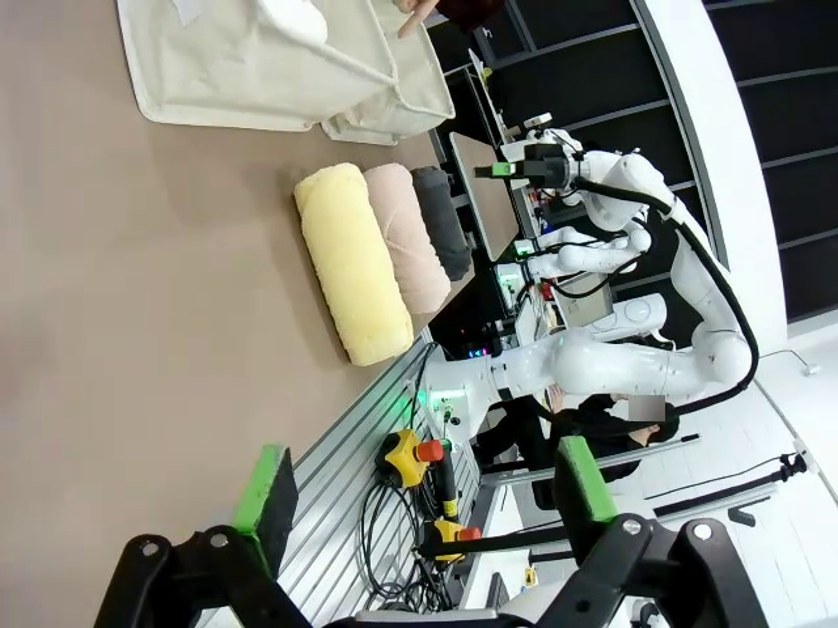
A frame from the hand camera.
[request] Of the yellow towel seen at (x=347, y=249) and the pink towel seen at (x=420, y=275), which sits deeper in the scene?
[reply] The pink towel
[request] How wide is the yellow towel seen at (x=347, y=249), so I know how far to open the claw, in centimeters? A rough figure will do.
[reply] 8 cm
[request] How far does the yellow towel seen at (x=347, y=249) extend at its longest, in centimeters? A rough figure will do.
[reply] 21 cm
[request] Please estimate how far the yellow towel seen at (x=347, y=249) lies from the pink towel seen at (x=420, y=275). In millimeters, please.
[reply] 196 mm
